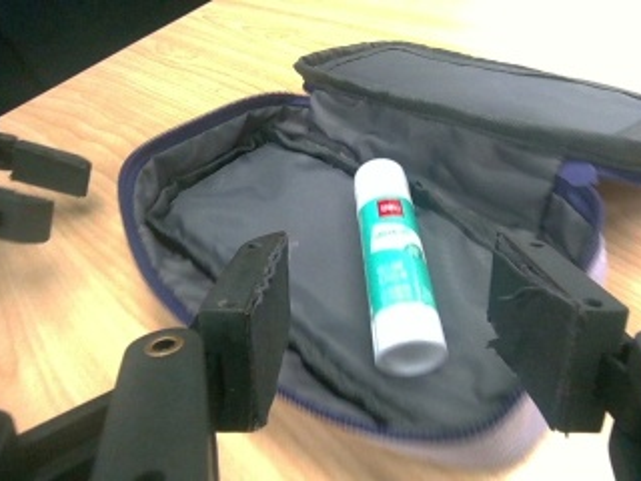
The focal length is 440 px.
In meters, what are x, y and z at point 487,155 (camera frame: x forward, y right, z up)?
(0.188, 0.074, 0.038)

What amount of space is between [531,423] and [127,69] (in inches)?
17.49

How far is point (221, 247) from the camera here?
21.8cm

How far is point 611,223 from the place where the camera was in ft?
0.608

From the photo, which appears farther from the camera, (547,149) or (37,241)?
(37,241)

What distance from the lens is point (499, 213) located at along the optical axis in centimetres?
18.9

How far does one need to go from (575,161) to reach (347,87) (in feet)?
0.423

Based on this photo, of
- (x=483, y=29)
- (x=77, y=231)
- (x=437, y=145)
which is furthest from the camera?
(x=483, y=29)

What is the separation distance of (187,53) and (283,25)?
0.095 m

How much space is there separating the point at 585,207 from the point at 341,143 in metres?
0.137

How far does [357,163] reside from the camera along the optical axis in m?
0.242

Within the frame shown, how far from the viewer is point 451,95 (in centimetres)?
21.4

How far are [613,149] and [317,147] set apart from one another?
0.154 m

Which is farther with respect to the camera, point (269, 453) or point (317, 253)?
point (317, 253)

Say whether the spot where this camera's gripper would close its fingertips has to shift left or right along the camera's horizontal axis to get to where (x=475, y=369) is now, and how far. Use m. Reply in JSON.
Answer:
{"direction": "right", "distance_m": 0.041}

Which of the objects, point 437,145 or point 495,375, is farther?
point 437,145

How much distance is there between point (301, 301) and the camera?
19.2cm

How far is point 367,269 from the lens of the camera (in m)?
0.169

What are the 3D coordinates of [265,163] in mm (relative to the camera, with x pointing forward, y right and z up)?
(259, -32, 45)

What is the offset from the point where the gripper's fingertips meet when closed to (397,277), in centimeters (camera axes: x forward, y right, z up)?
(4.6, 1.1, -0.7)

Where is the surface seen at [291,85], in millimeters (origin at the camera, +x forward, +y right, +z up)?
(333, -21, 118)

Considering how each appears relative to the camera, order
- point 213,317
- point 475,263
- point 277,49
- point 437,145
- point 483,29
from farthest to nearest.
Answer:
point 277,49
point 483,29
point 437,145
point 475,263
point 213,317

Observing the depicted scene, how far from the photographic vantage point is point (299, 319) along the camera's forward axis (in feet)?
0.601

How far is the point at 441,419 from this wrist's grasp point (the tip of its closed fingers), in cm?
7.4

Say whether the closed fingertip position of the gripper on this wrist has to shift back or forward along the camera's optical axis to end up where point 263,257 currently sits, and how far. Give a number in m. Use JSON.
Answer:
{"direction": "back", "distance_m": 0.022}

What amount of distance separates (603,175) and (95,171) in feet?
1.025

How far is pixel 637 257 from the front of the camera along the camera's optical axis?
0.172 metres
